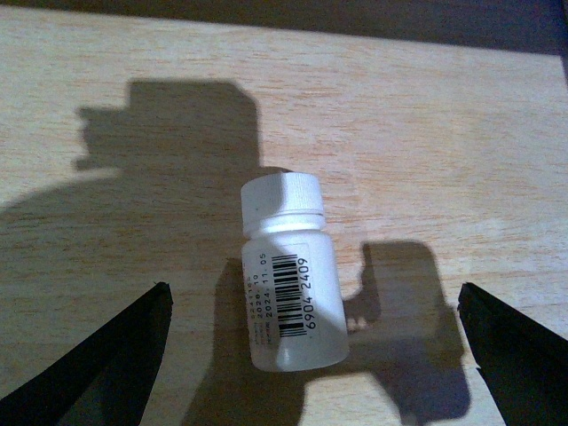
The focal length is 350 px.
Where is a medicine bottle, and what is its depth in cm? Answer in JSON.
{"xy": [291, 274], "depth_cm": 9.7}
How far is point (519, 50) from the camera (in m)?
0.165
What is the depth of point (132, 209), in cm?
12.4
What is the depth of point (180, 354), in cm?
11.5
